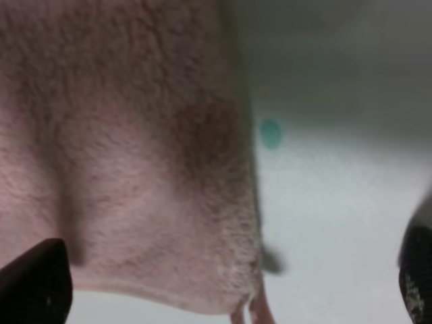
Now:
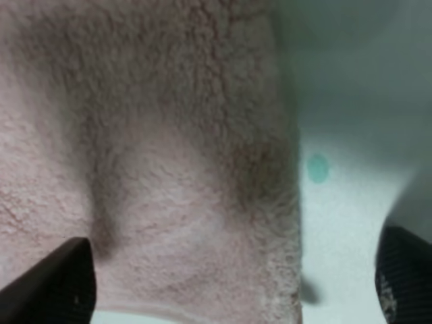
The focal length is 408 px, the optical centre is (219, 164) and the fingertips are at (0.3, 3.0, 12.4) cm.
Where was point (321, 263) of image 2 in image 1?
[281, 232]
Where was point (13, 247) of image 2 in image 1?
out of view
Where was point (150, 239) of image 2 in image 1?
[103, 213]
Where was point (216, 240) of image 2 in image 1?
[168, 210]
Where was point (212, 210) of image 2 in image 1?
[162, 179]
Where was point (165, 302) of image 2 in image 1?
[124, 277]
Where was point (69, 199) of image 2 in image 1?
[15, 174]
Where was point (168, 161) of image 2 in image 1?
[113, 129]
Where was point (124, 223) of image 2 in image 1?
[73, 197]
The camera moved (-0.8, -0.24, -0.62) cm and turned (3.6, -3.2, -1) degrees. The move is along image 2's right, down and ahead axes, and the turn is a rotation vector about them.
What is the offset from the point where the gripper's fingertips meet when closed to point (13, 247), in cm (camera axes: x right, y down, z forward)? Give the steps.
Match in image 1: out of view, so can't triangulate
Depth ≈ 16.5 cm
Right of the camera = (x - centre x) × depth / focal length = (13 - 219) × 16.5 / 408 = -8.3 cm
Down from the camera = (y - centre y) × depth / focal length = (247 - 164) × 16.5 / 408 = 3.4 cm
From the fingertips = (right, down, depth) - fingertips = (-8.3, 3.4, 16.5) - (0.3, 3.0, 12.4) = (-8.6, 0.4, 4.1) cm
Between the fingers? no
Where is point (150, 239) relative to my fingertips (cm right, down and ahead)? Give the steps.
Match in image 1: (103, 213)
Lens distortion: small
With the camera's turn undone = (103, 213) rotated by (-3.6, 3.2, 1) degrees = (125, 237)
Parallax in x = 125 - 150 = -25 px
Pixels from centre = 125 - 219 = -94 px
Depth = (focal length × move right - pixels from centre × move ahead) / parallax = (408 × (-0.8) - (-94) × (-0.62)) / (-25) = (-326.4 - 58.28) / (-25) = -384.68 / (-25) = 15.4 cm
Right of the camera = (x - centre x) × depth / focal length = (150 - 219) × 15.4 / 408 = -2.6 cm
Down from the camera = (y - centre y) × depth / focal length = (239 - 164) × 15.4 / 408 = 2.8 cm
From the fingertips = (right, down, depth) - fingertips = (-2.6, 2.8, 15.4) - (0.3, 3.0, 12.4) = (-2.9, -0.2, 3.0) cm
Between the fingers? no
